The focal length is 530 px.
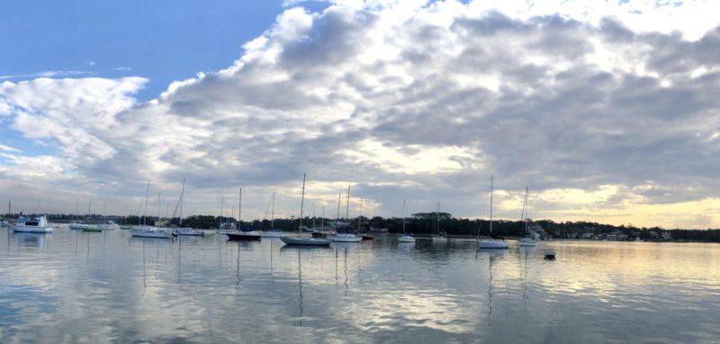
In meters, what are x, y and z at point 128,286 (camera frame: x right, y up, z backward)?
(-13.94, -6.90, -31.75)

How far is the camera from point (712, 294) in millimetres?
37219

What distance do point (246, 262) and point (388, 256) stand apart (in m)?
23.4

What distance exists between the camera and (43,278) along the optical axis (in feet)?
115

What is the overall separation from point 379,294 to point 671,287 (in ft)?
82.0

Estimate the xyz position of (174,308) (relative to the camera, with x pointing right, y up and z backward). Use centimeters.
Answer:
(-875, -642, -2484)

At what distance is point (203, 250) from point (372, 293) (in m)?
47.1

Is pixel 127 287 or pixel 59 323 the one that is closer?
pixel 59 323

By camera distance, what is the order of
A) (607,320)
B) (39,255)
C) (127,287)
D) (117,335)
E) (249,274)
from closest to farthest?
(117,335) → (607,320) → (127,287) → (249,274) → (39,255)

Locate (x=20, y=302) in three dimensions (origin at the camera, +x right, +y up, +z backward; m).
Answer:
(-16.54, -6.33, -25.70)

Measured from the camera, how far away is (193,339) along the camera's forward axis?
18.9m

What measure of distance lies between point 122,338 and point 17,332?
13.8 feet

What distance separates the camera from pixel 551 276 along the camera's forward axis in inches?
1900

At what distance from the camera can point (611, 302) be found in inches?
1251

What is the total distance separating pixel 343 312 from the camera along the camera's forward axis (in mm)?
25047

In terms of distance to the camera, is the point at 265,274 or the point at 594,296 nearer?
the point at 594,296

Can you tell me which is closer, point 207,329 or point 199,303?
point 207,329

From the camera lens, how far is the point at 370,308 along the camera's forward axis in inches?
1040

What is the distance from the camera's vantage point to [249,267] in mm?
47062

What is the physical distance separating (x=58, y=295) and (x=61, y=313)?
18.2 feet

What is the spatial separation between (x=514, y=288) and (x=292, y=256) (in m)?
34.8

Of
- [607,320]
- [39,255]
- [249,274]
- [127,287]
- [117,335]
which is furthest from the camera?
[39,255]

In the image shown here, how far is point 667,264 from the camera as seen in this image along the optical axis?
72.1 meters
